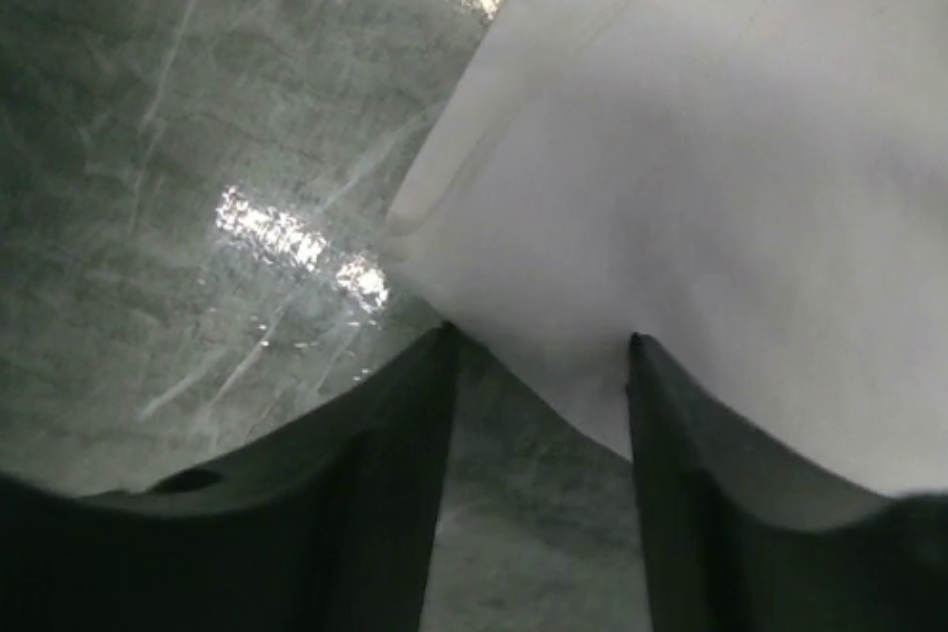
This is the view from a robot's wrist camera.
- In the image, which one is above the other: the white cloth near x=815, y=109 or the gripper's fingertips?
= The white cloth near x=815, y=109
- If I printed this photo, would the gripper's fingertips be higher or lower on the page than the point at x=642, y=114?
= Lower
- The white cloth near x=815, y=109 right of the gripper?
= Yes
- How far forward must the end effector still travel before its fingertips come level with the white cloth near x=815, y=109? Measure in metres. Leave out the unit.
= 0.035
